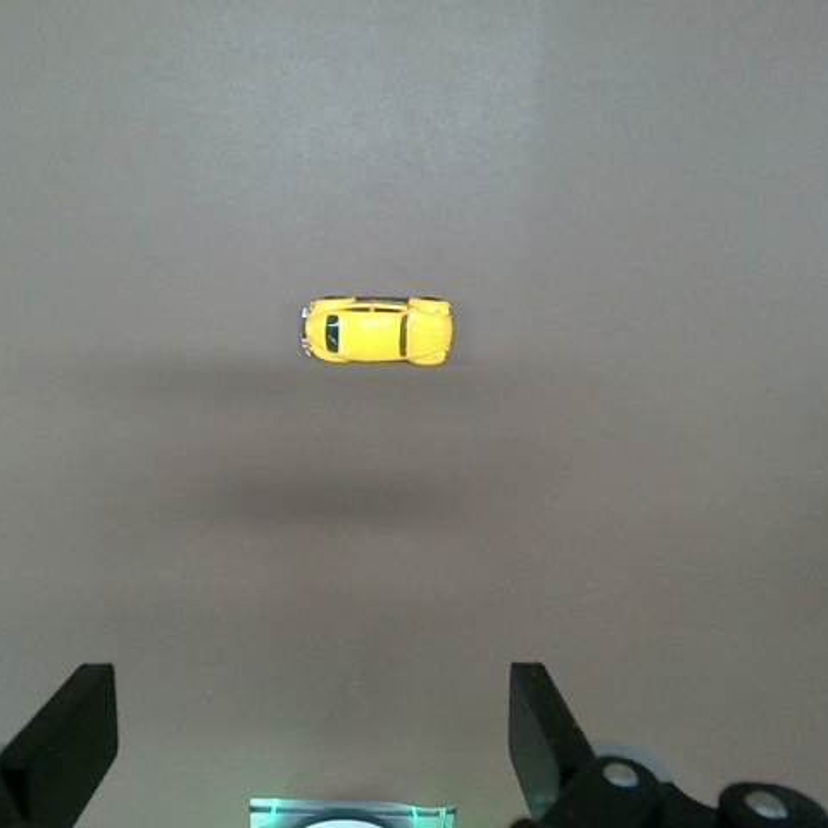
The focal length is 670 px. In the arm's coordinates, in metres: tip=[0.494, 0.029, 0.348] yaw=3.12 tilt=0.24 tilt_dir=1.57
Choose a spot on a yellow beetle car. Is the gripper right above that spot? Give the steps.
Yellow beetle car: pixel (345, 328)
Going straight down, the gripper lands at: (339, 360)
Offset right in the image ~ 0.005 m
Offset up in the image ~ 0.024 m
Image right, in the arm's axes = (cos(yaw), sin(yaw)) = (cos(3.12), sin(3.12)) = (-1.000, 0.022)
Image up, in the arm's axes = (-sin(yaw), cos(yaw)) = (-0.022, -1.000)
Move = offset right * image right + offset up * image up = 0.005 * (-1.000, 0.022) + 0.024 * (-0.022, -1.000) = (-0.006, -0.024) m
Goal = tip + move = (0.494, 0.029) + (-0.006, -0.024) = (0.488, 0.005) m
Length of the move = sqrt((-0.006)**2 + (-0.024)**2) = 0.025 m
Lined up (within 0.02 m)? 0.025 >= 0.02, so no
